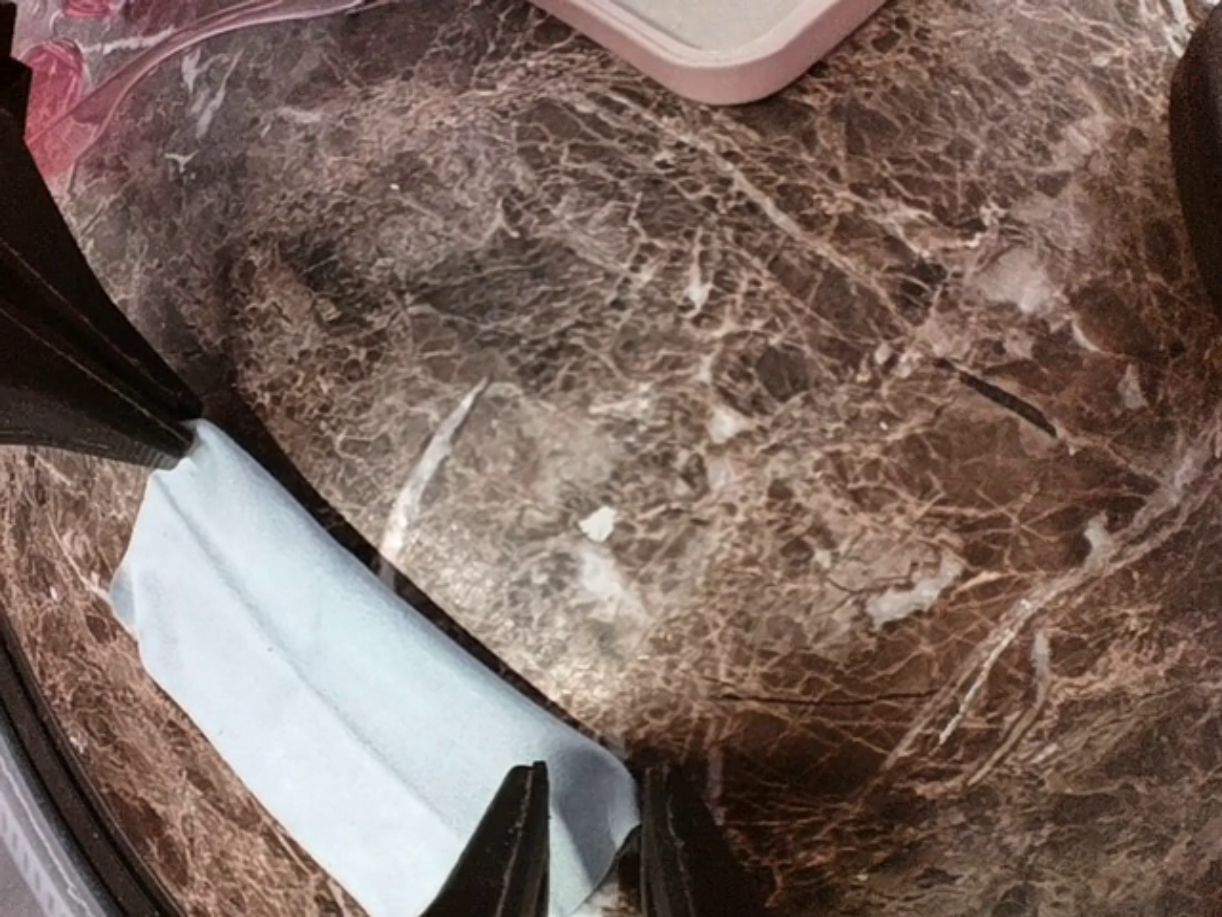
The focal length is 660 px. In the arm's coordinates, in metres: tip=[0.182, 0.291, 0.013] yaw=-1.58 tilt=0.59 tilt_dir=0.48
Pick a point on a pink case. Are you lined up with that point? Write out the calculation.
Pink case: at (749, 71)
Going straight down, the gripper lands at: (603, 781)
Offset right in the picture: about 0.028 m
Offset up in the picture: about 0.109 m
Picture right, in the arm's axes = (cos(yaw), sin(yaw)) = (cos(-1.58), sin(-1.58)) = (-0.009, -1.000)
Picture up, in the arm's axes = (-sin(yaw), cos(yaw)) = (1.000, -0.009)
Move = offset right * picture right + offset up * picture up = 0.028 * (-0.009, -1.000) + 0.109 * (1.000, -0.009) = (0.109, -0.029) m
Target = tip + move = (0.182, 0.291) + (0.109, -0.029) = (0.291, 0.262) m
Distance to move = sqrt(0.109^2 + (-0.029)^2) = 0.113 m
Lined up (within 0.02 m)? 0.113 >= 0.02, so no
